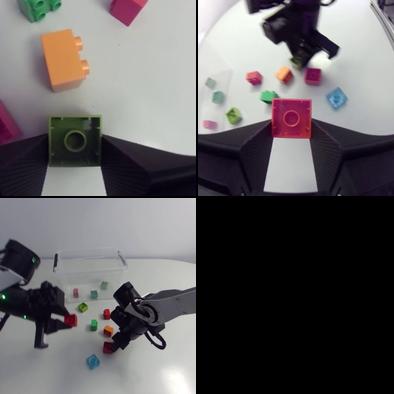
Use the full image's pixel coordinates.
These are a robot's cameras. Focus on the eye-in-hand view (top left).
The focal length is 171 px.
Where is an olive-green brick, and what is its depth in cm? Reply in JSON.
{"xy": [75, 140], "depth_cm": 9.4}
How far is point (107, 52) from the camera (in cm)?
13.1
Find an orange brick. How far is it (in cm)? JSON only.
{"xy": [65, 58], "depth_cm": 9.5}
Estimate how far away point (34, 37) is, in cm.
12.8
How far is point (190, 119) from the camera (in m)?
0.13
